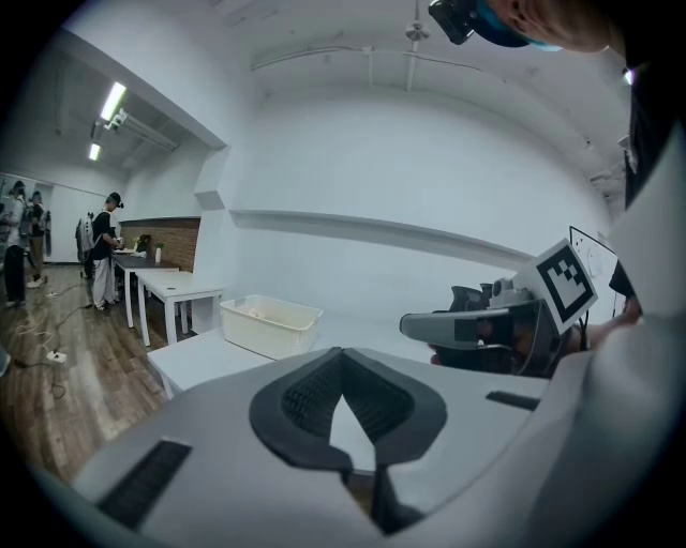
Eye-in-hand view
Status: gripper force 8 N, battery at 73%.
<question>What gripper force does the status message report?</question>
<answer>The reported gripper force is 8 N.</answer>
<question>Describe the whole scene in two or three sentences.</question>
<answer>A wide fisheye view shows a room with white walls and a wood-look floor, with dark gripper jaws in the foreground and a second handheld device with a black-and-white square marker on the right. A cream plastic bin sits on a white surface near the middle. On the left, a few people stand in the background near more tables, and part of another person is visible at the top right.</answer>
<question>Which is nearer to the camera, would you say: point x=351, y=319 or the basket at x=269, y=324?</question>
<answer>The basket at x=269, y=324</answer>
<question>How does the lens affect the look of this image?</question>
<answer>Strong fisheye distortion with dark corners.</answer>
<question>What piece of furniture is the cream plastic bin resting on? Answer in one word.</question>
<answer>Table</answer>
